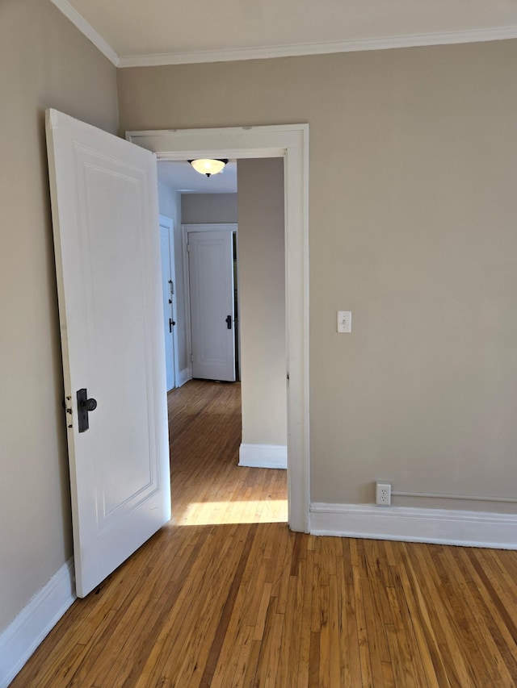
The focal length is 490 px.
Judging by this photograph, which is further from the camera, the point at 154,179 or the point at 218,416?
the point at 218,416

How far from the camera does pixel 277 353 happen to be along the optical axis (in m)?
3.70

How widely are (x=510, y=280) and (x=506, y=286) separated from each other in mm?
37

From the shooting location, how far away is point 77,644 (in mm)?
1940

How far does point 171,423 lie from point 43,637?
9.80 feet

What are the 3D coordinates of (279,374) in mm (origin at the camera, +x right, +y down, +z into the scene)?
(162, 233, 3703)

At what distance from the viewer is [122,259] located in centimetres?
238

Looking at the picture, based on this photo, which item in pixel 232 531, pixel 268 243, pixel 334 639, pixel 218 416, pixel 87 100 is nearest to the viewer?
pixel 334 639

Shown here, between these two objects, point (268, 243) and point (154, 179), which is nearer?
point (154, 179)

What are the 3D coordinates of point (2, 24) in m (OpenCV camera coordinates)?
(-0.90, -1.12, 1.71)

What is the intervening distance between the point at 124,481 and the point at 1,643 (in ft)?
2.74

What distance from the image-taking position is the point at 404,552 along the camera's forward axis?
2.56 meters

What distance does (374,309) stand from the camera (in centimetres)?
257

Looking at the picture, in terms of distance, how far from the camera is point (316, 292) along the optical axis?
2.60 meters

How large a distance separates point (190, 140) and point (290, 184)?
0.58 metres

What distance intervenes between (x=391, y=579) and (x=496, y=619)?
18.2 inches

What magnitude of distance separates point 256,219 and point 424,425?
1903 millimetres

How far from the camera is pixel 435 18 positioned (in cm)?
219

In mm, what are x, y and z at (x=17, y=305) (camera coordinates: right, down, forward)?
(-910, -146, 1841)

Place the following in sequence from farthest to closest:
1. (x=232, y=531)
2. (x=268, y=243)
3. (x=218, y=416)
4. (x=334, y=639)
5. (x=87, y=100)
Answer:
(x=218, y=416) > (x=268, y=243) > (x=232, y=531) > (x=87, y=100) > (x=334, y=639)

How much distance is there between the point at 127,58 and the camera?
255 centimetres

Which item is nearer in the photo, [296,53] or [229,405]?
[296,53]

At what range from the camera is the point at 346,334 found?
8.55 ft
